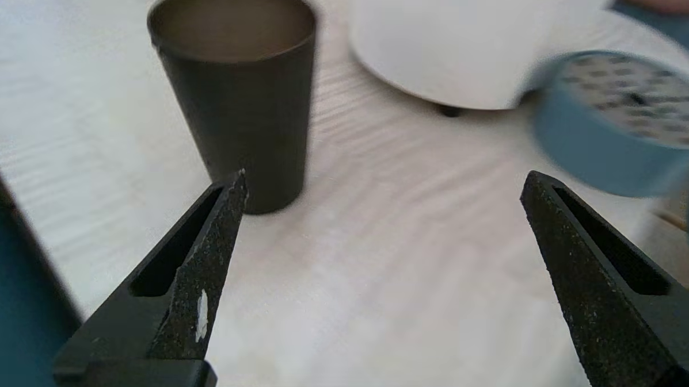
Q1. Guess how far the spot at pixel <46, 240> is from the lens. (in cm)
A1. around 24.4 cm

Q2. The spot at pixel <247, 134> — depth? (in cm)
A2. around 21.2 cm

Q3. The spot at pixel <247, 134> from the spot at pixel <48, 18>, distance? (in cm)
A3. around 42.1 cm

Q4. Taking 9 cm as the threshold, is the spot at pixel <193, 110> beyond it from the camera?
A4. yes

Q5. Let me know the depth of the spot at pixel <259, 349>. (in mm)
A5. around 205 mm

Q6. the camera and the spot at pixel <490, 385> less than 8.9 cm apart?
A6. no

